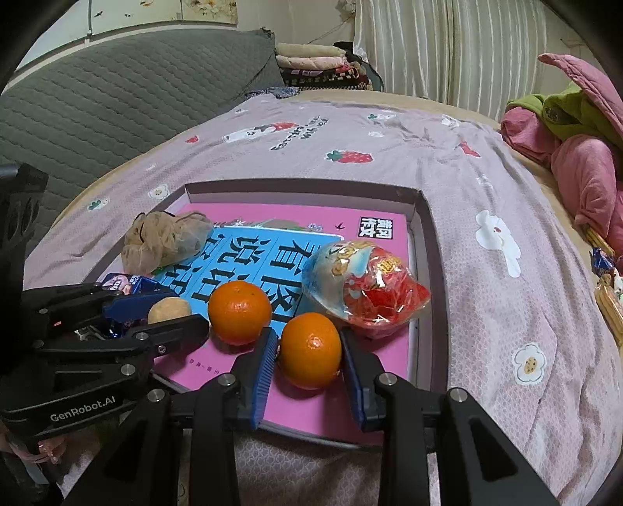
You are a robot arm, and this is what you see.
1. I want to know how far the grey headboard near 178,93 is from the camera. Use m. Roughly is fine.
0.68 m
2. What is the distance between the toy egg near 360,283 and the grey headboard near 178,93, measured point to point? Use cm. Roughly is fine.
110 cm
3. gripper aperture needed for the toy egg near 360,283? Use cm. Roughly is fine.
4 cm
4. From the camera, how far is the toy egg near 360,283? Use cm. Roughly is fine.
11 cm
